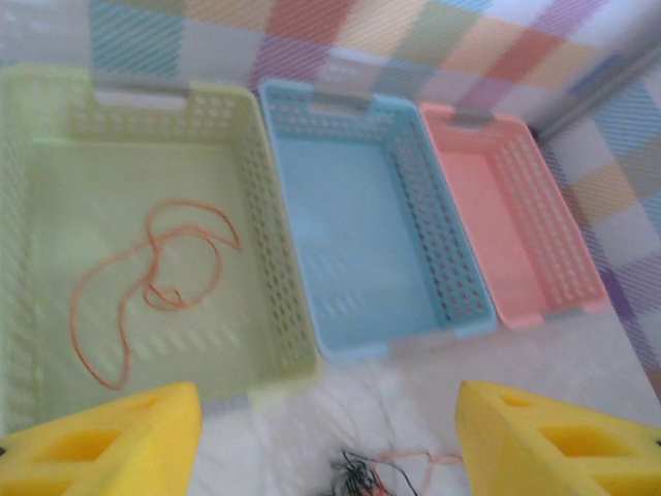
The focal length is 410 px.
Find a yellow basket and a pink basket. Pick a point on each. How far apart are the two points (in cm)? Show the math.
Yellow basket: pixel (88, 164), depth ≈ 38.8 cm
Pink basket: pixel (540, 273), depth ≈ 58.7 cm
Difference across the image ≈ 55.5 cm
Depth difference = 58.7 - 38.8 = 19.9 cm
Total distance = sqrt(difference across the image^2 + depth difference^2) = sqrt(55.5^2 + 19.9^2) = 59.0 cm
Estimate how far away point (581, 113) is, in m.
0.738
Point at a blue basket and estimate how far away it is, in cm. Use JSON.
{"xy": [388, 266], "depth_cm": 48.9}
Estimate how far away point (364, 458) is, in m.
0.387
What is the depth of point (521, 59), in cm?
60.8
